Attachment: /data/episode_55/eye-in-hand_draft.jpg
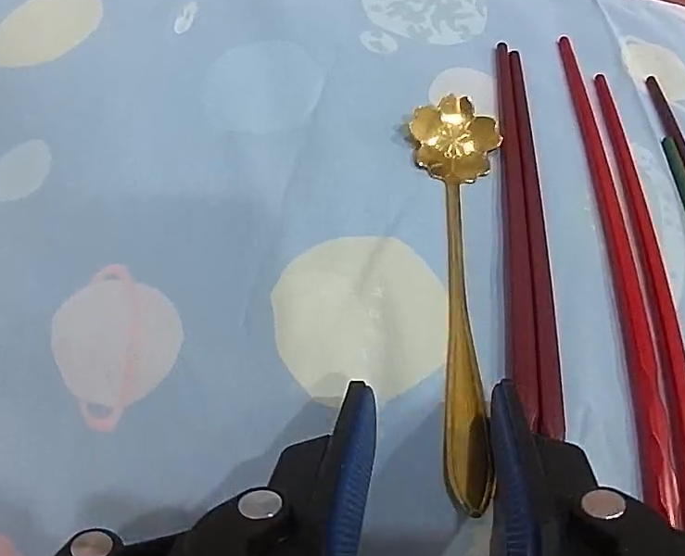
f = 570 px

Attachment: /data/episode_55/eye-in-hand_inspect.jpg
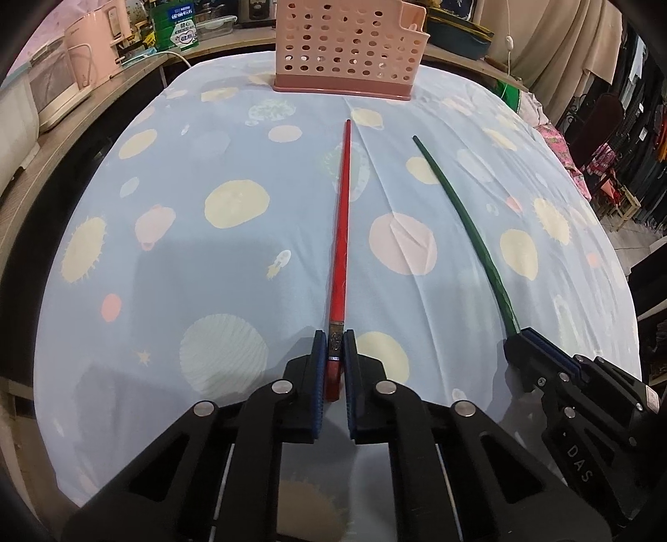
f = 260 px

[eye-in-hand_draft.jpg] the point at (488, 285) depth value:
0.145 metres
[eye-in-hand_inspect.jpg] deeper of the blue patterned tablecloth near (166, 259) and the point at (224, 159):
the point at (224, 159)
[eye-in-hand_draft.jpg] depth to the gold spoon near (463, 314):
0.140 metres
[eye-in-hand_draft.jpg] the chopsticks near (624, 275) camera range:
0.144 metres
